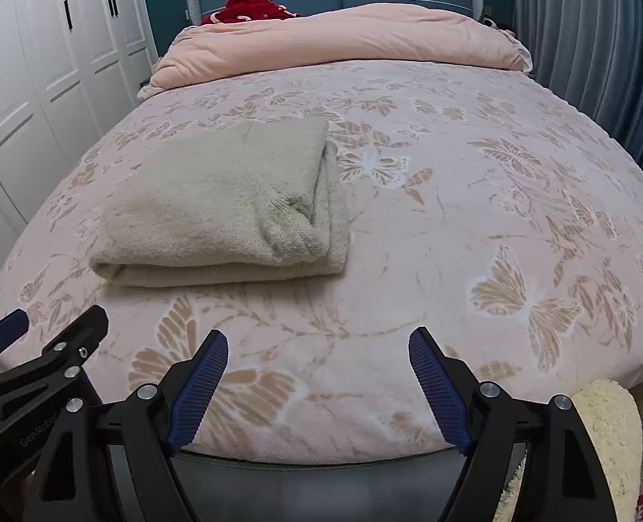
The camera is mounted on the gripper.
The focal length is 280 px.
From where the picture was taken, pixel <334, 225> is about 250 millimeters away.
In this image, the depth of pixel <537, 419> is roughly 59 millimeters.
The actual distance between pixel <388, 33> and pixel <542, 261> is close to 1068 millimeters.
